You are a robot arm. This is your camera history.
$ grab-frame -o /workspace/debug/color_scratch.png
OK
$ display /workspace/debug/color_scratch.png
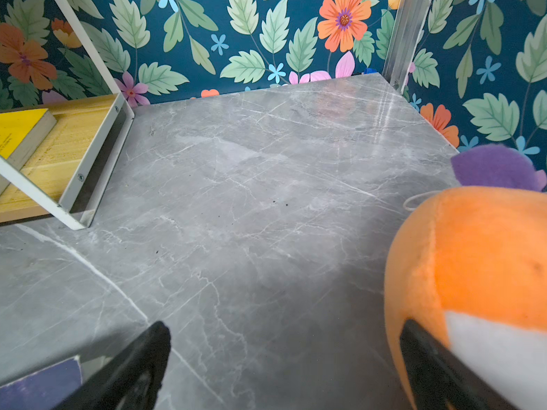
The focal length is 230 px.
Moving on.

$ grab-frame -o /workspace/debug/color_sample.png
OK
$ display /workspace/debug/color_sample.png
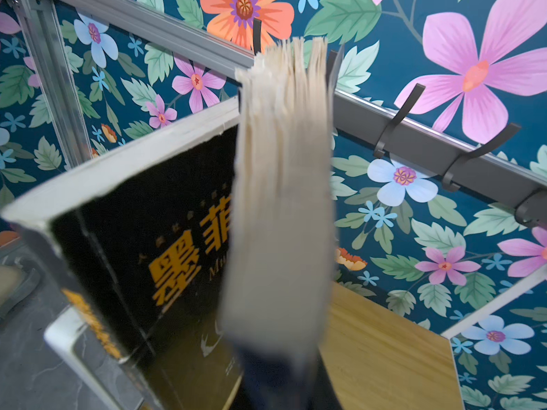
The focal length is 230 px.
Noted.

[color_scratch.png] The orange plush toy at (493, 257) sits 8.2 centimeters from the camera.
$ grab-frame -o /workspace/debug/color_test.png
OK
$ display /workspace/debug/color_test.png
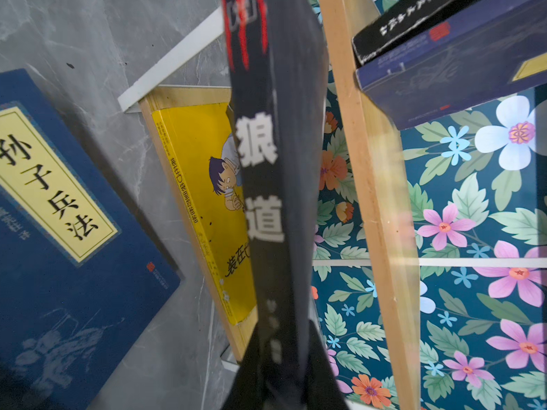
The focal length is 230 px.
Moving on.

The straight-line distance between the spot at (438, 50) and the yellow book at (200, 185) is 19.5 centimeters.
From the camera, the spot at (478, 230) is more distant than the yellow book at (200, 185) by 12.0 centimeters.
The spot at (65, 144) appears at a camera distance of 15.9 centimeters.
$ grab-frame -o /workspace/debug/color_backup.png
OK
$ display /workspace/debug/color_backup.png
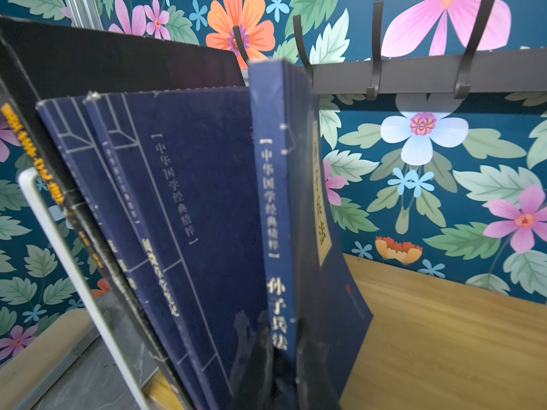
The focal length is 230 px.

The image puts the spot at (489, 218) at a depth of 26.9 centimeters.
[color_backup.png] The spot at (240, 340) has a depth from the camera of 12.7 centimeters.
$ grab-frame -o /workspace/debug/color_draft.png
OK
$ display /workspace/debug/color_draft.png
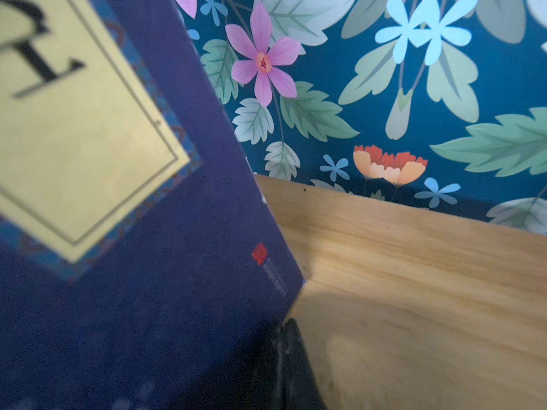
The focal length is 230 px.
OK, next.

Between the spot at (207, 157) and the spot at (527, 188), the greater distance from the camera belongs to the spot at (527, 188).
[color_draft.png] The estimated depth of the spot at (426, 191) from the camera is 21.1 centimeters.
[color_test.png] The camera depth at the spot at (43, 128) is 15.0 centimeters.
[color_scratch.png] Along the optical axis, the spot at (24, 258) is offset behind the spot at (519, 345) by 15.5 centimeters.
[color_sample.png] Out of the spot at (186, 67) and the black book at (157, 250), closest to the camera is the black book at (157, 250).
